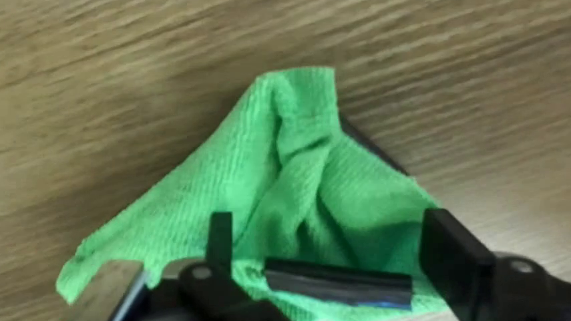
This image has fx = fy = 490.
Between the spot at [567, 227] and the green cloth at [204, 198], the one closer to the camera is the green cloth at [204, 198].
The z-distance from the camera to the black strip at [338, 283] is 154 millimeters.
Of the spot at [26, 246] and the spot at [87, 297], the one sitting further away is the spot at [26, 246].
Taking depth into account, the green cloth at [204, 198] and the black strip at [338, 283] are 52 millimeters apart.
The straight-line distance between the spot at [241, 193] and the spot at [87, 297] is 74 millimeters.
